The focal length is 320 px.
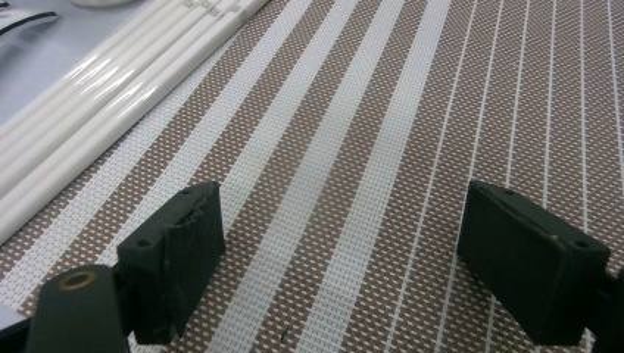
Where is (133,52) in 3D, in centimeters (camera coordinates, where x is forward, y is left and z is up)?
(14.1, 7.9, 5.5)

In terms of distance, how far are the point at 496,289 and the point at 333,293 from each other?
4.3 centimetres

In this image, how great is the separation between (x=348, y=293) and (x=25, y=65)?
0.172 meters

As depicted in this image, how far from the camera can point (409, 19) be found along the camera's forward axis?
15.8 cm

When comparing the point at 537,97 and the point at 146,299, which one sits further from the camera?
the point at 537,97

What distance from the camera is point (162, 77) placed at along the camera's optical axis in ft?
0.446

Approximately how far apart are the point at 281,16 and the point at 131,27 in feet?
0.234

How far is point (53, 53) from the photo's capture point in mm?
148

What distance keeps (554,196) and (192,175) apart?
0.128 meters

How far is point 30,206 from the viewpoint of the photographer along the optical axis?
0.109 m

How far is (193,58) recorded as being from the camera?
0.143 m

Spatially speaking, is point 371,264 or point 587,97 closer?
point 371,264

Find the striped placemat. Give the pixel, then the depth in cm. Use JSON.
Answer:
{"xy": [381, 147], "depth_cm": 12.1}

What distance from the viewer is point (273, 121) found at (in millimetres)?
128

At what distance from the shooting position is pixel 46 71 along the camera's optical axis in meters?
0.142

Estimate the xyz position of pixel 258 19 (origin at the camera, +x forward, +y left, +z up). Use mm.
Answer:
(160, 27, 79)

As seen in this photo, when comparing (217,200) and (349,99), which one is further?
(349,99)

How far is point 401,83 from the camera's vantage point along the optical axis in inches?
5.41

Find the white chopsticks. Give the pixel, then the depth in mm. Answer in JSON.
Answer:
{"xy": [111, 94], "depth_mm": 130}
